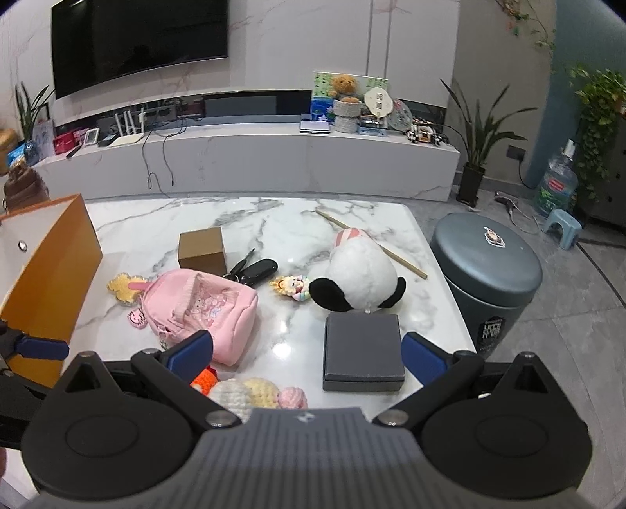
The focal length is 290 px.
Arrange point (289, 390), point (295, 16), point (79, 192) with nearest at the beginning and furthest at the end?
point (289, 390) → point (295, 16) → point (79, 192)

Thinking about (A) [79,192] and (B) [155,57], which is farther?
(A) [79,192]

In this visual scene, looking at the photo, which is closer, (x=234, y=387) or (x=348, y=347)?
(x=234, y=387)

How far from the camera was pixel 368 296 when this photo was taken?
0.983 feet

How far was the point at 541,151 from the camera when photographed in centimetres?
144.3

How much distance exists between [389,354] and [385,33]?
1567 millimetres

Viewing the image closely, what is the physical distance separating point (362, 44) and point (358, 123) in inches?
17.55

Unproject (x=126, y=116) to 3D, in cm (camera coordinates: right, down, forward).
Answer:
(-103.6, -84.1, 128.9)

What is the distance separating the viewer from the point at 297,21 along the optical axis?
1.094 m

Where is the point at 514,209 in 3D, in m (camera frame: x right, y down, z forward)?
(1.322, -0.349, 1.519)

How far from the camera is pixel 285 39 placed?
116.0 centimetres

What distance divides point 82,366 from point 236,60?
161.4 cm

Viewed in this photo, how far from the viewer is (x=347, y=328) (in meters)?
0.275

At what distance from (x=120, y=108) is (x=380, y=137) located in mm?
1518

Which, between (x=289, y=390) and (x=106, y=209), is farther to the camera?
(x=106, y=209)

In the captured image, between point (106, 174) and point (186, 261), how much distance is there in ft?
4.874

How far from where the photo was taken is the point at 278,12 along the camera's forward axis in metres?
1.056

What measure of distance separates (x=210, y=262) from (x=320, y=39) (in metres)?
1.402

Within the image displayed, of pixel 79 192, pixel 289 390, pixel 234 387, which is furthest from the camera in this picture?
pixel 79 192

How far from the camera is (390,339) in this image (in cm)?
26.3

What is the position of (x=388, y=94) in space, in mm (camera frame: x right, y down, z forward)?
(434, -907, 1349)

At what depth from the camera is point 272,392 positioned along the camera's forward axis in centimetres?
20.0

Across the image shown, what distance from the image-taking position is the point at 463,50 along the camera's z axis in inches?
44.29
